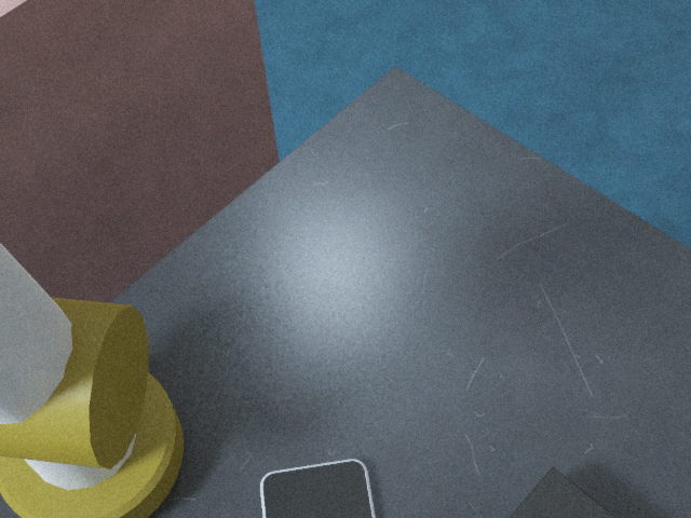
the spot at column 199, row 77 z distance from camera:
36.4 inches
line length the spot at column 199, row 77 to the spot at column 244, row 29:
2.8 inches
the spot at column 121, row 336 or the spot at column 97, row 298 farther away:
The spot at column 97, row 298
camera depth of the spot at column 132, row 394:
20.2 inches
depth to the spot at column 279, row 36:
77.3 inches
estimated depth of the spot at column 144, row 369:
20.9 inches
